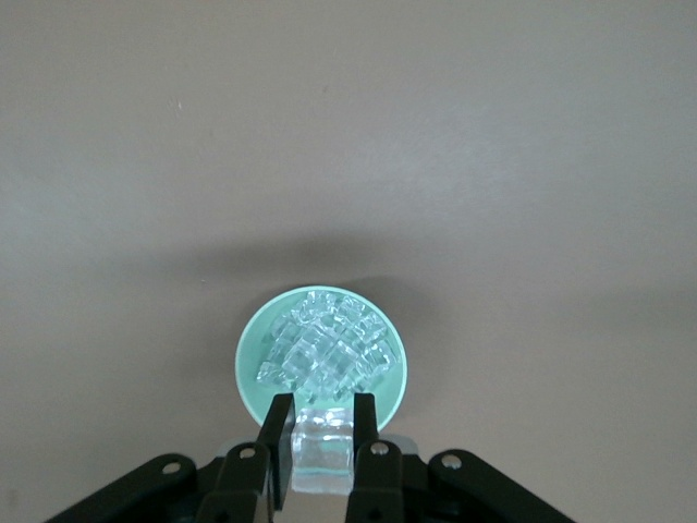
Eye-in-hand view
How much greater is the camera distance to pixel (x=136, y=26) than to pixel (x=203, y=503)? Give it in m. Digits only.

0.26

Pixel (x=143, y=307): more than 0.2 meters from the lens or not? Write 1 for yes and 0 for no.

1

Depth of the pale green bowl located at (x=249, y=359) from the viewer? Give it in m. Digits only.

0.34

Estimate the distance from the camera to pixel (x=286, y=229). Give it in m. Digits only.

0.36

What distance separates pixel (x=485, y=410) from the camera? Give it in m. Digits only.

0.37

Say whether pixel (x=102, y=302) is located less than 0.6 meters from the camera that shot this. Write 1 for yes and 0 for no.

1

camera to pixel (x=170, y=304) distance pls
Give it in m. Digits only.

0.38

